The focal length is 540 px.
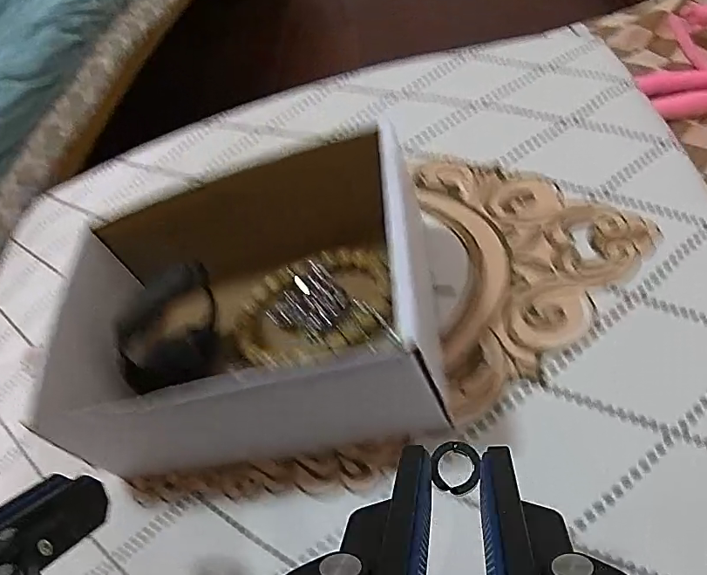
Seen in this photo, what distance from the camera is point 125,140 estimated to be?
155.3cm

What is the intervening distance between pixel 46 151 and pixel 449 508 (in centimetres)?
73.5

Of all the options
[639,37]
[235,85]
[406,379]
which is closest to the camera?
[406,379]

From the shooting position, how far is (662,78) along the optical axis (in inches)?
23.91

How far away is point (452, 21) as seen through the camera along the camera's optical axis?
1381 mm

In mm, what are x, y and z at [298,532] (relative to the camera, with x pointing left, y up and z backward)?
(26, -103, -212)

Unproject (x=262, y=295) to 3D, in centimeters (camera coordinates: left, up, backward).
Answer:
(4.9, -0.4, -28.9)

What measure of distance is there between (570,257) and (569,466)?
106mm

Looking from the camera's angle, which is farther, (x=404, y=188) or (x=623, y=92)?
(x=623, y=92)

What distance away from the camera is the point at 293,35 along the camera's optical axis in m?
1.626

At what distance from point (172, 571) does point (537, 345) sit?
7.91 inches

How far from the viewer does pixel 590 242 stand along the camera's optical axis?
0.249 metres

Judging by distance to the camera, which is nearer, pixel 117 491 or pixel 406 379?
pixel 406 379

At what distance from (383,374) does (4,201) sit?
649mm

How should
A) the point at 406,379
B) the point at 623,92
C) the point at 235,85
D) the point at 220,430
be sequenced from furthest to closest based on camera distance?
the point at 235,85 → the point at 623,92 → the point at 220,430 → the point at 406,379

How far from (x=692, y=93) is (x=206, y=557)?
28.83 inches

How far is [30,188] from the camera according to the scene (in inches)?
24.98

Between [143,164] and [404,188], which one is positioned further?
[143,164]

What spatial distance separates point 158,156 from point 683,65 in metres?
0.706

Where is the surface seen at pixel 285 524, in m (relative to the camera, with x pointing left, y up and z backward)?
(0.032, -0.101, -0.216)

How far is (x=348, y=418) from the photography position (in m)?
0.203

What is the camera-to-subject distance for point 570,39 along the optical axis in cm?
36.5

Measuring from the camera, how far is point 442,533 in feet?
0.631
